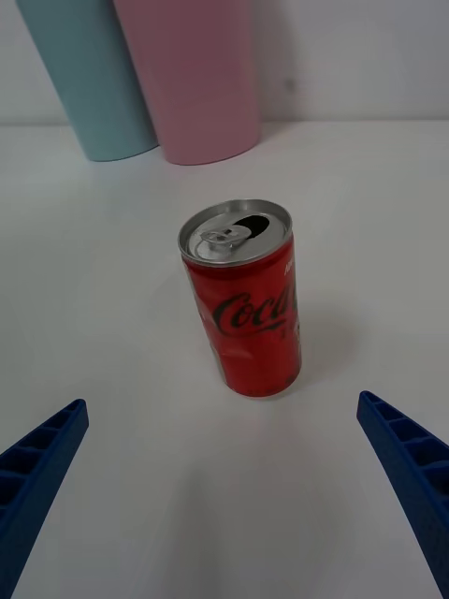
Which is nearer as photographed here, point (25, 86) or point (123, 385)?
point (123, 385)

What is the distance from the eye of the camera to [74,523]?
18.5 cm

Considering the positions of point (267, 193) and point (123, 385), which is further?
point (267, 193)

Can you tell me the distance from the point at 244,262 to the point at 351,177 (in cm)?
29.8

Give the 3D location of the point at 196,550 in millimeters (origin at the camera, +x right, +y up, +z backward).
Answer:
(-11, -113, -166)

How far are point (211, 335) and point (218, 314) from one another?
0.025 metres

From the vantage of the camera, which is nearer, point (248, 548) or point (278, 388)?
point (248, 548)

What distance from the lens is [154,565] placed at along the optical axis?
16.5 centimetres

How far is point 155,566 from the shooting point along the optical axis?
0.164 meters

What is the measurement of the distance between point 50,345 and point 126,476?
135 millimetres

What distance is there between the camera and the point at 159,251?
356 mm

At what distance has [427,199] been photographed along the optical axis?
335 mm

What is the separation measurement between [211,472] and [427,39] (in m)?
0.521

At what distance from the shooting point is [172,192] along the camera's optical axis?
17.66 inches

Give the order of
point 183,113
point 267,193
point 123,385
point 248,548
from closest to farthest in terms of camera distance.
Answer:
point 248,548 → point 123,385 → point 267,193 → point 183,113

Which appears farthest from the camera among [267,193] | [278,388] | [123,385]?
[267,193]

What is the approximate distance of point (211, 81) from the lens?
1.415 ft

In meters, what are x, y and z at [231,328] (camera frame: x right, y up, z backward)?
(0.005, -0.012, -0.176)

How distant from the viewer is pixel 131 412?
22.8cm

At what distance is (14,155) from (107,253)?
19.74 inches

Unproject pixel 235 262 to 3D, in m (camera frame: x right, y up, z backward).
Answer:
(0.006, 0.016, -0.150)

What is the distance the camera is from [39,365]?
27.3 centimetres

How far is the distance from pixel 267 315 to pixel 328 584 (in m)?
0.114
